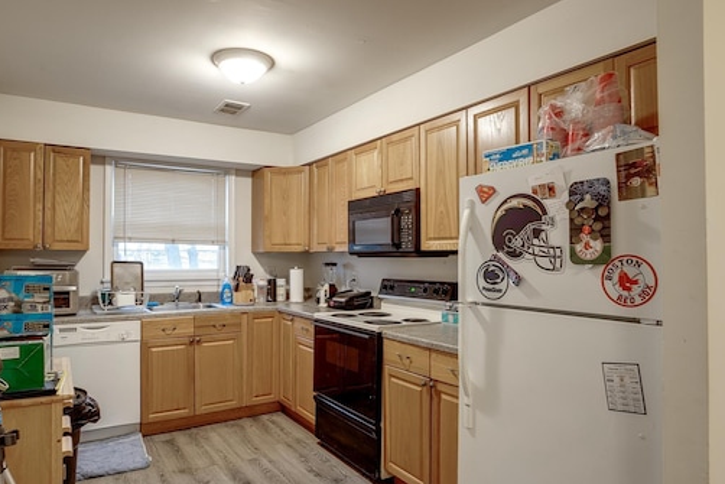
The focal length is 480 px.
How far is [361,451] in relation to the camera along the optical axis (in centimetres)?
283

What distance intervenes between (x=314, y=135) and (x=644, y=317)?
330 cm

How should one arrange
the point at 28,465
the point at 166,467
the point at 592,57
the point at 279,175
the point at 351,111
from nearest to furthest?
the point at 28,465 → the point at 592,57 → the point at 166,467 → the point at 351,111 → the point at 279,175

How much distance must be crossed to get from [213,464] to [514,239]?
241cm

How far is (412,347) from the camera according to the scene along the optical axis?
2.51m

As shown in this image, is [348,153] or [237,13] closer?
[237,13]

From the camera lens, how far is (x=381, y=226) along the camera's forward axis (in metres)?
3.24

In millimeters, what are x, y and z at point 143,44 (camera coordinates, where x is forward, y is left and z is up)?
(2627, 1215, 1094)

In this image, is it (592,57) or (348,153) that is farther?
(348,153)

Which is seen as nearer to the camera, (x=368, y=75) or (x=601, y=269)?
(x=601, y=269)

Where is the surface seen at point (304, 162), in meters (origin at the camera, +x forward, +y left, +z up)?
(4.37, 0.54, 0.72)

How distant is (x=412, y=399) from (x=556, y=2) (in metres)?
2.04

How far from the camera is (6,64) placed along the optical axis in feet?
9.38

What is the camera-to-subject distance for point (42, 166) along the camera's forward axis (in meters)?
3.41

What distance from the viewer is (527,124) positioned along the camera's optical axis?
237cm

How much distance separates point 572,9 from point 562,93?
14.2 inches

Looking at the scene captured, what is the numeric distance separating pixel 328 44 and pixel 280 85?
73cm

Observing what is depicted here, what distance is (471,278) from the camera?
6.30 feet

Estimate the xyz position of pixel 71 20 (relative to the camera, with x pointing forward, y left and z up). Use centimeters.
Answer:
(236, 146, 110)

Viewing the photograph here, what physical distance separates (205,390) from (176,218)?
1621 mm

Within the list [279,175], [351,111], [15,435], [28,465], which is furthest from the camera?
[279,175]

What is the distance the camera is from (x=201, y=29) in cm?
248

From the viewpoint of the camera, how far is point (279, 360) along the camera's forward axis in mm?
3958
